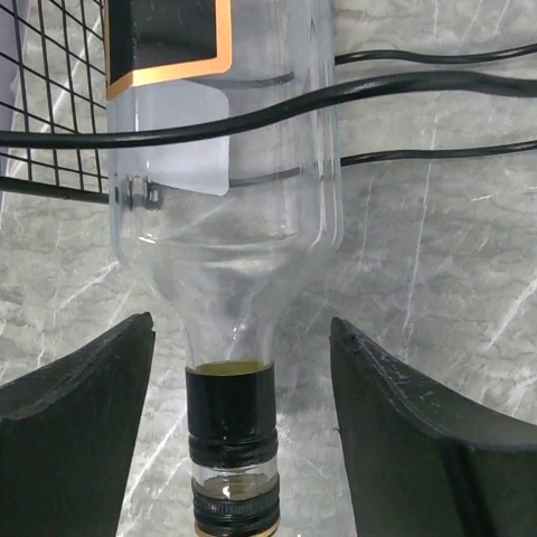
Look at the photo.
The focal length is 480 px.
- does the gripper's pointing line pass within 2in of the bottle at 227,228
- Yes.
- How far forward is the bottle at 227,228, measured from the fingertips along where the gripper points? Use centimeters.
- That'd be 1.3cm.
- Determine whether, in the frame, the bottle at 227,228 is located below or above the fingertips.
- In the frame, the bottle at 227,228 is above the fingertips.
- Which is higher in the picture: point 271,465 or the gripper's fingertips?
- In the picture, the gripper's fingertips appear higher than point 271,465.
